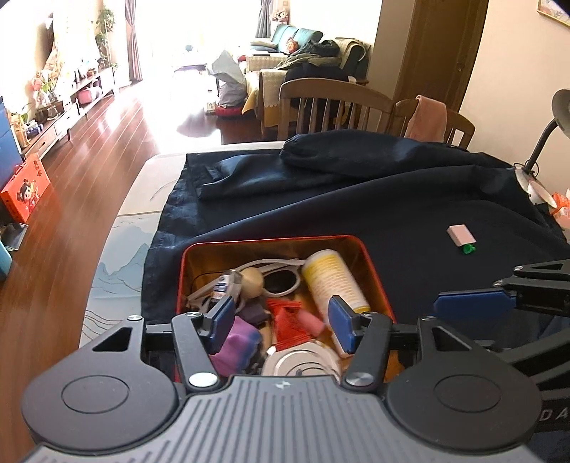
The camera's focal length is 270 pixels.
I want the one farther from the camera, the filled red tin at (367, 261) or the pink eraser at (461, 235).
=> the pink eraser
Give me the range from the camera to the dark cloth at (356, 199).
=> ~35.1 centimeters
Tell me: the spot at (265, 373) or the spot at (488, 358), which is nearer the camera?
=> the spot at (488, 358)
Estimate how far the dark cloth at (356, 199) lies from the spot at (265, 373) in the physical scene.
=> ~25.1 centimeters
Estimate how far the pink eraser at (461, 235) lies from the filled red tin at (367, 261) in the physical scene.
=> ~24.0 centimeters
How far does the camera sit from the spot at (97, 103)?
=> ~269.0 centimeters
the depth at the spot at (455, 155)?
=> ~44.8 centimeters
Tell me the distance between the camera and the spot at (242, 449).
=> ~3.6 centimeters
